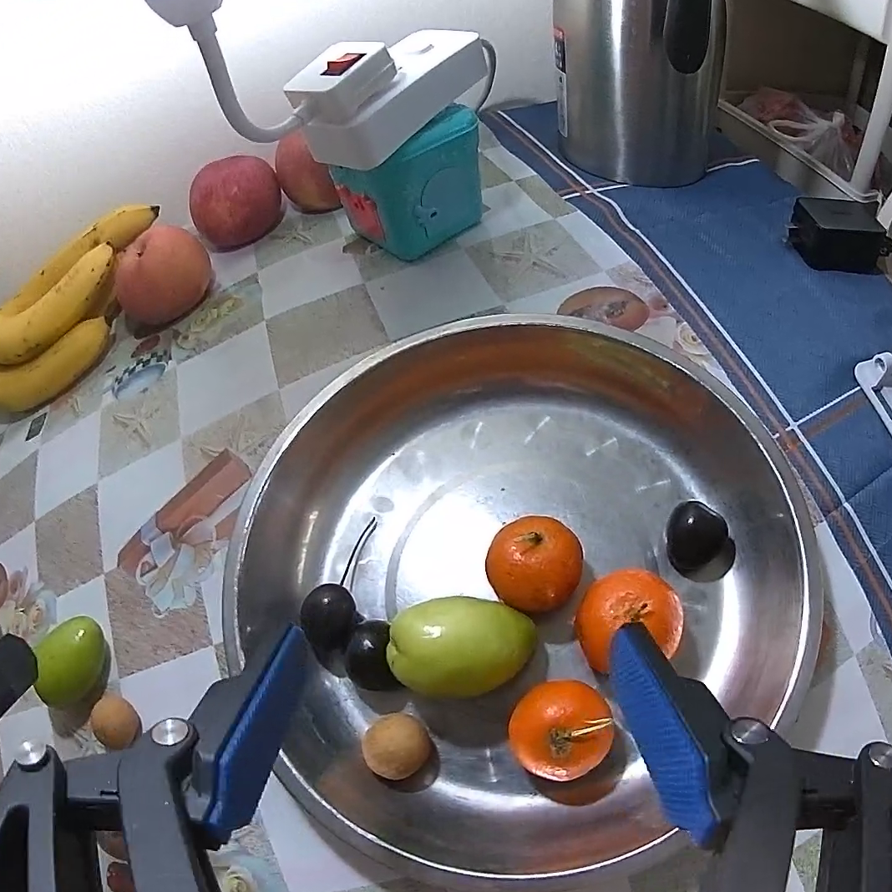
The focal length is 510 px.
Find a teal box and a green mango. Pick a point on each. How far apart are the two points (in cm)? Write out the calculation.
Teal box: pixel (422, 195), depth ≈ 25.9 cm
Green mango: pixel (454, 647), depth ≈ 16.6 cm
Offset across the image ≈ 22.5 cm
Depth offset = 25.9 - 16.6 = 9.3 cm
Distance = √(offset across the image² + depth offset²) = √(22.5² + 9.3²) = 24.3 cm
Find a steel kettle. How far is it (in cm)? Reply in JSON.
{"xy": [625, 89], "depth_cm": 25.7}
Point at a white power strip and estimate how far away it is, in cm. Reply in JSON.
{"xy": [366, 97], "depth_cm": 18.7}
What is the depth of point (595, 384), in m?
0.23
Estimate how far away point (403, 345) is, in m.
0.23
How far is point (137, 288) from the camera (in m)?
0.28
